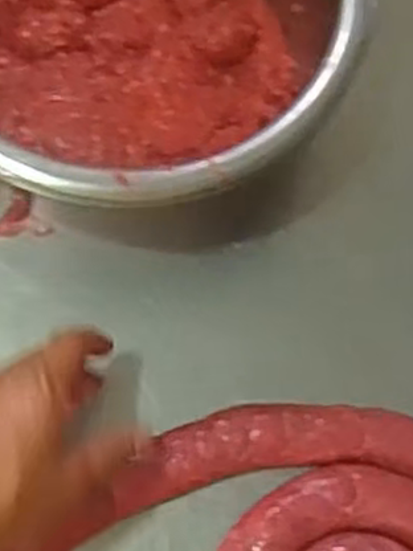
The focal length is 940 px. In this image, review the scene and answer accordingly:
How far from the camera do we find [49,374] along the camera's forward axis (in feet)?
1.504

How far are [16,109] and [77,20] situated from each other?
0.224 ft

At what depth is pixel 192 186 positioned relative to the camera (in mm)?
522

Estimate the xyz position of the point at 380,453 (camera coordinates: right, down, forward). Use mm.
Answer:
(103, 106, 558)

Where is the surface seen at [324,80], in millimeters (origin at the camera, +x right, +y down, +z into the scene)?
(68, -112, 553)

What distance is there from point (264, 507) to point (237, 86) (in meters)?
0.272

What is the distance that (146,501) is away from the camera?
1.763ft

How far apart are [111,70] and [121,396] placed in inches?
8.16

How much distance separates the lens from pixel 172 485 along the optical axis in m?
0.543

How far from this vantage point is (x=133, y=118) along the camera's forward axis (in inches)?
23.41

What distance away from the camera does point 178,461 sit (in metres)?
0.544

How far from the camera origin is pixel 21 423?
17.19 inches

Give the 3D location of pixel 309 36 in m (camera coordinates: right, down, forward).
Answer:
(0.067, -0.158, 0.635)

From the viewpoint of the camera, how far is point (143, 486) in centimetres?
53.7

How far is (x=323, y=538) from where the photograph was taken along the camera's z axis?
0.537m

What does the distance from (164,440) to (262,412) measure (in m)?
0.062

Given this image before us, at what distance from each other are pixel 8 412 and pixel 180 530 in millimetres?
173

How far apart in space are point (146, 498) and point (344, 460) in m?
0.120
